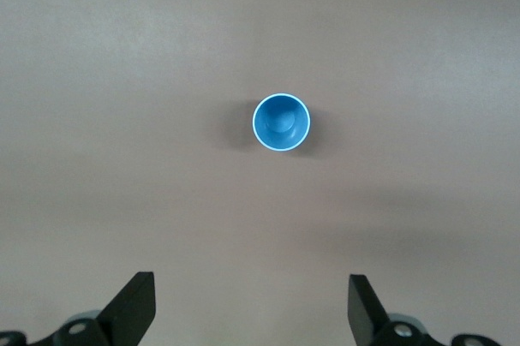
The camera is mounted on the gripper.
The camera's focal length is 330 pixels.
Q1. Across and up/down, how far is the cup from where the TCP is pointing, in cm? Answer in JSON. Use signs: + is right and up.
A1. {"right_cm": 2.2, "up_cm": 8.8}

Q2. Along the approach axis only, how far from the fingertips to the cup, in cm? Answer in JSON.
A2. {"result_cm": 40.6}

